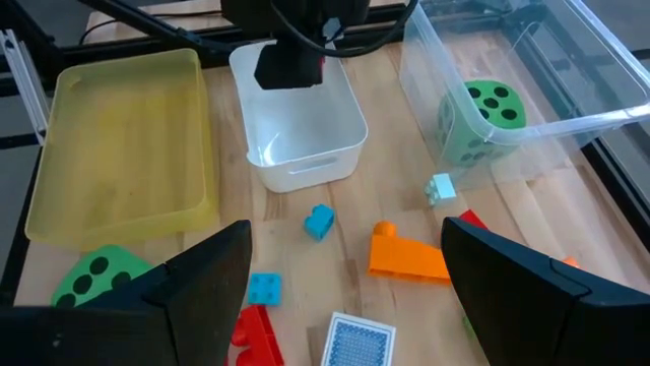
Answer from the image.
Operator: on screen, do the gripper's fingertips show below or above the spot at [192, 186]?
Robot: The gripper's fingertips appear below the spot at [192, 186] in the photo.
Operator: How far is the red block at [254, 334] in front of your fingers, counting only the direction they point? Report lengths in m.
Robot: It's 0.150 m.
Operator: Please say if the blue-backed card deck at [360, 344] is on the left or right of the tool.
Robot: My answer: right.
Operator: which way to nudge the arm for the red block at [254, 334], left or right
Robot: Left.
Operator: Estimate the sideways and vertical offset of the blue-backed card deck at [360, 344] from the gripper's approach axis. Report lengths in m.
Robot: It's 0.026 m right and 0.209 m down in the gripper's frame.
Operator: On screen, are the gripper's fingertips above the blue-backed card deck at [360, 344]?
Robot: Yes.
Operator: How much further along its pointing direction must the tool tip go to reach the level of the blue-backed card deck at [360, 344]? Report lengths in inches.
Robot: Close to 6.0 in.
